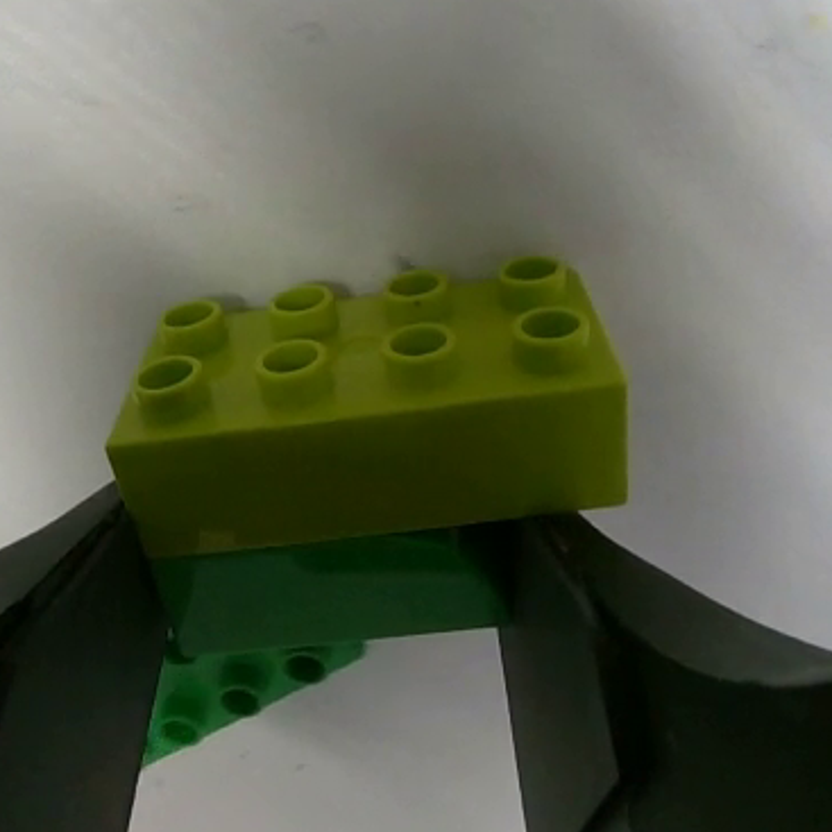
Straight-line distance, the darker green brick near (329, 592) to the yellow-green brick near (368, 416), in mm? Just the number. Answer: 32
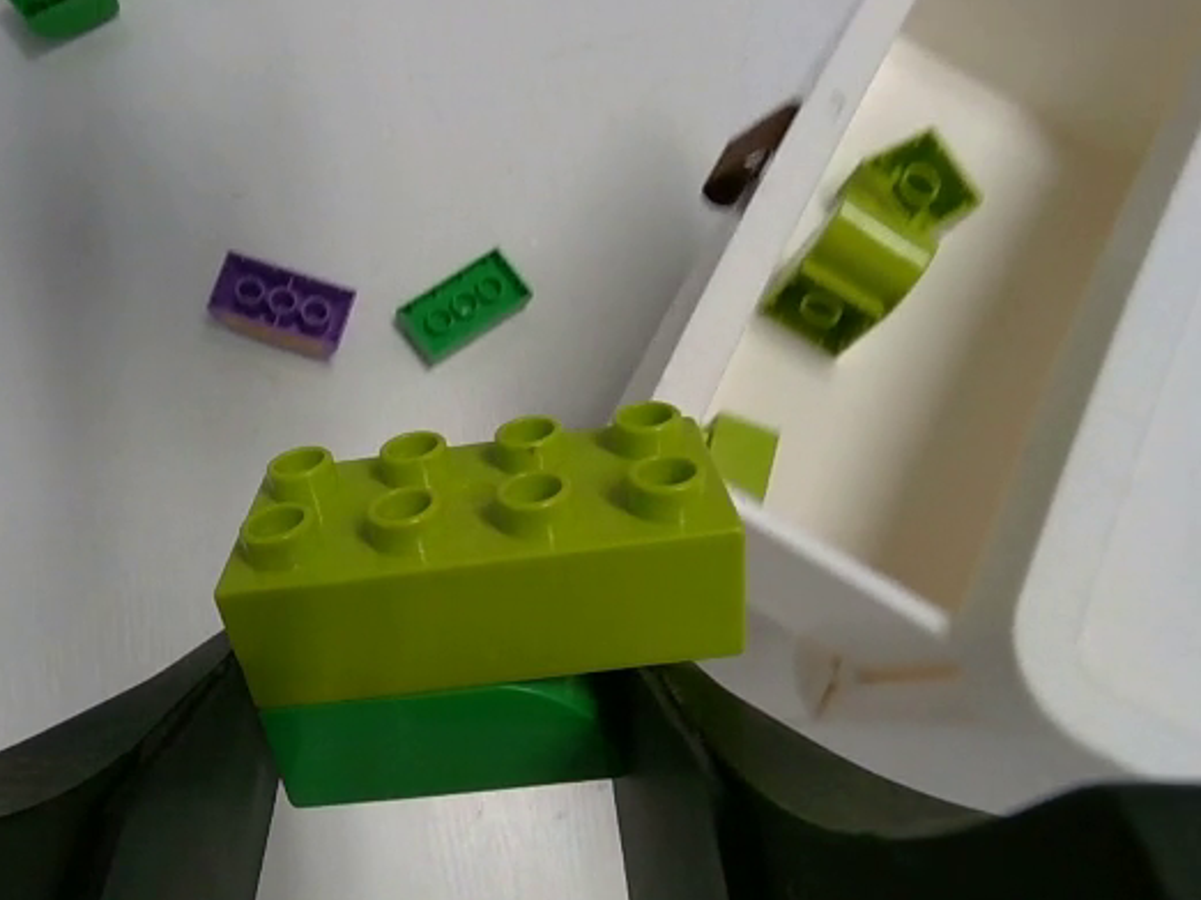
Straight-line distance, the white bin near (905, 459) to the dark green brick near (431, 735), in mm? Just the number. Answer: 234
